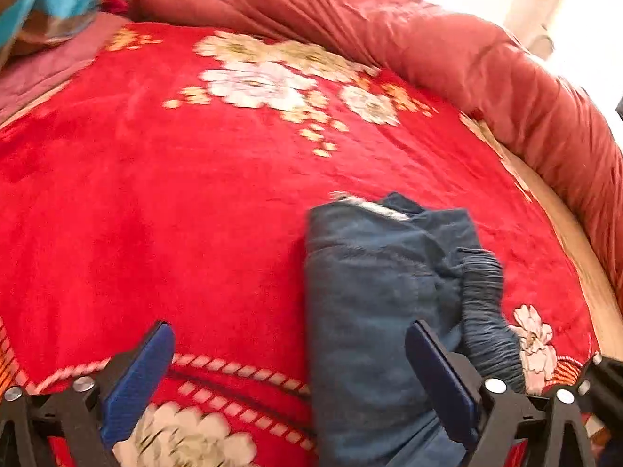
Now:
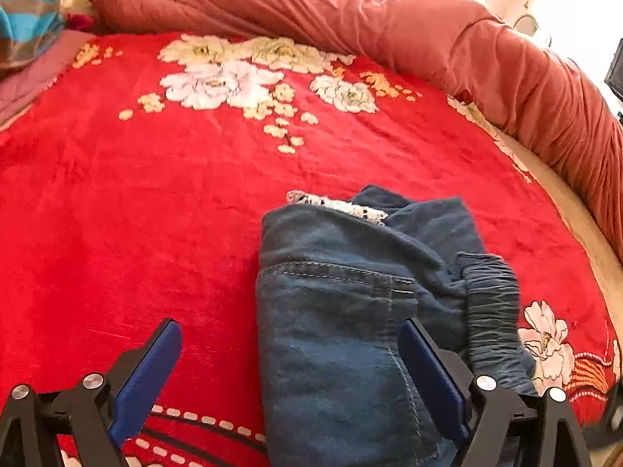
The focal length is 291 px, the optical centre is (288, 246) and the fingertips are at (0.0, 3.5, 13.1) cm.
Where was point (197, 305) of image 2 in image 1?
[252, 278]
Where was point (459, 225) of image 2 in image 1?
[463, 232]
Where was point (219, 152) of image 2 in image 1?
[263, 148]
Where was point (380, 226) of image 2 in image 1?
[404, 224]
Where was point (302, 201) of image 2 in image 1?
[343, 200]
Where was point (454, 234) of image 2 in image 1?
[458, 239]
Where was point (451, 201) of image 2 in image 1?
[458, 212]
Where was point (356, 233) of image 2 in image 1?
[386, 228]
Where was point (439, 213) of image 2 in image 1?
[447, 221]
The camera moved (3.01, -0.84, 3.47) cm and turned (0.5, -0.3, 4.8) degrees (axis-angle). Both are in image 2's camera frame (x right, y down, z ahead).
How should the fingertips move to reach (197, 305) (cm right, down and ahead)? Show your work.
Same point in image 1: (252, 278)
Lens distortion: too large to triangulate
Estimated depth ≈ 15.4 cm
Right of the camera ≈ -5.1 cm
Down from the camera ≈ 3.3 cm
From the fingertips = (right, down, depth) - fingertips = (-5.1, 3.3, 15.4) - (0.0, 3.5, 13.1) = (-5.1, -0.2, 2.3) cm
Between the fingers? no
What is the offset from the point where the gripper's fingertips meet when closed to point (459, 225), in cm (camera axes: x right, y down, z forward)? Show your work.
Same point in image 1: (463, 232)
Lens distortion: too large to triangulate
Estimated depth ≈ 20.2 cm
Right of the camera ≈ 13.6 cm
Down from the camera ≈ -1.7 cm
From the fingertips = (right, down, depth) - fingertips = (13.6, -1.7, 20.2) - (0.0, 3.5, 13.1) = (13.6, -5.2, 7.1) cm
Between the fingers? no
